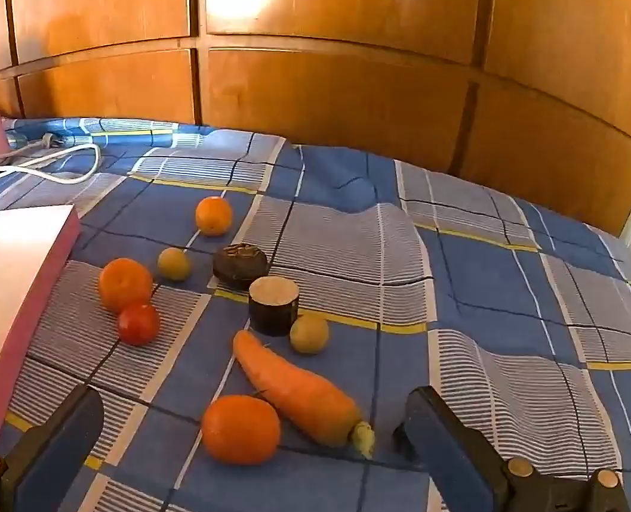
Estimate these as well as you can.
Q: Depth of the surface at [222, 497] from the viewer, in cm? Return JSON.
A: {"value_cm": 15.1}
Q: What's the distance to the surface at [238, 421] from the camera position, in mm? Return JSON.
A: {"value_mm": 161}
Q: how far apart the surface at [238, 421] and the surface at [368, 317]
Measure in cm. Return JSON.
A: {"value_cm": 14.2}
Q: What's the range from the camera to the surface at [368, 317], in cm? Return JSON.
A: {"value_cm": 27.6}
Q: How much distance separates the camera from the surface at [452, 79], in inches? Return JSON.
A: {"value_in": 17.5}
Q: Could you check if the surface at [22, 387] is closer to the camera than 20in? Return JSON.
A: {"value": true}
